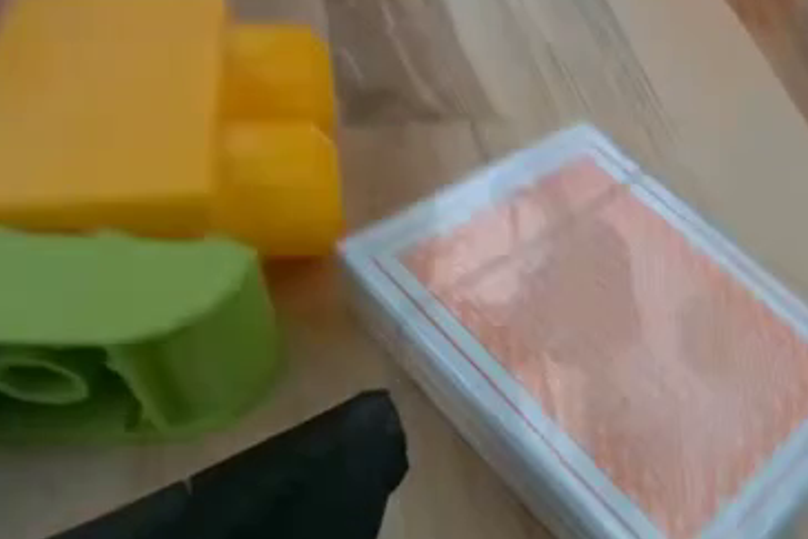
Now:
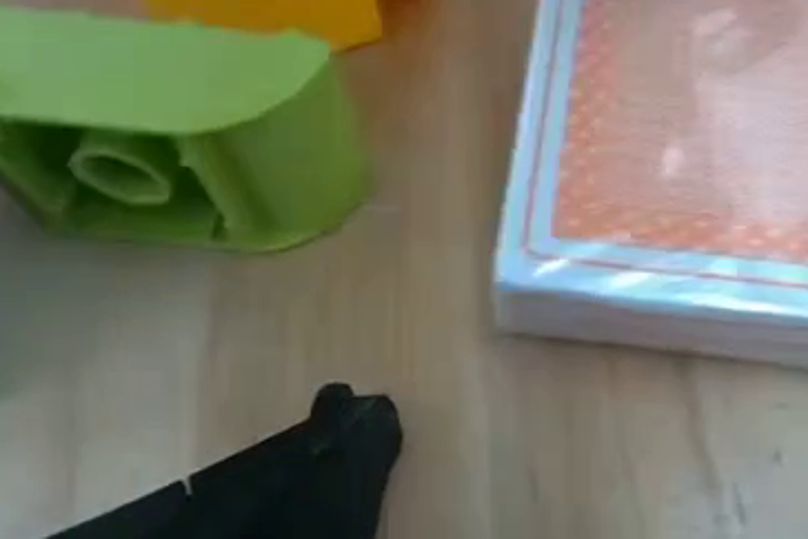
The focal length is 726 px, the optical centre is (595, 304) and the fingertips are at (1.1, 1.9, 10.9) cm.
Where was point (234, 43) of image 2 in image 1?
[158, 254]
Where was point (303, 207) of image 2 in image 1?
[220, 391]
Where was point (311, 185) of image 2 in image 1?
[231, 370]
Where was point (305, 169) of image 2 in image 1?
[224, 360]
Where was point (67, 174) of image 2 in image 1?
out of view
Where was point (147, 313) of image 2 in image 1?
[59, 509]
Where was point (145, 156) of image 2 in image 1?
[61, 360]
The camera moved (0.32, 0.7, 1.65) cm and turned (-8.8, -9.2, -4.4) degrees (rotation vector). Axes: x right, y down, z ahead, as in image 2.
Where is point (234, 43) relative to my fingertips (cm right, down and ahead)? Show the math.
In image 1: (158, 254)
Lens distortion: small
With the camera's turn undone = (158, 254) rotated by (8.8, 9.2, 4.4) degrees = (304, 121)
Disparity in y = 121 - 43 = 78 px
Pixels from centre = 121 - 304 = -183 px
Depth = (focal length * move down - pixels from centre * move ahead) / disparity = (726 * 0.7 - (-183) * 1.65) / 78 = (508.2 - (-301.95)) / 78 = 810.15 / 78 = 10.4 cm
Right of the camera = (x - centre x) * depth / focal length = (234 - 595) * 10.4 / 726 = -5.2 cm
Down from the camera = (y - centre y) * depth / focal length = (43 - 304) * 10.4 / 726 = -3.7 cm
From the fingertips = (right, down, depth) - fingertips = (-5.2, -3.7, 10.4) - (1.1, 1.9, 10.9) = (-6.3, -5.6, -0.5) cm
Would closing now pinch that exact spot? no
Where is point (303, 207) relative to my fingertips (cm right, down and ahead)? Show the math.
In image 1: (220, 391)
Lens distortion: small
With the camera's turn undone = (220, 391) rotated by (8.8, 9.2, 4.4) degrees = (358, 254)
Disparity in x = 358 - 303 = 55 px
Pixels from centre = 358 - 595 = -237 px
Depth = (focal length * move right - pixels from centre * move ahead) / disparity = (726 * 0.32 - (-237) * 1.65) / 55 = (232.32 - (-391.05)) / 55 = 623.37 / 55 = 11.3 cm
Right of the camera = (x - centre x) * depth / focal length = (303 - 595) * 11.3 / 726 = -4.5 cm
Down from the camera = (y - centre y) * depth / focal length = (207 - 304) * 11.3 / 726 = -1.5 cm
From the fingertips = (right, down, depth) - fingertips = (-4.5, -1.5, 11.3) - (1.1, 1.9, 10.9) = (-5.6, -3.4, 0.4) cm
Would closing now pinch that exact spot? no
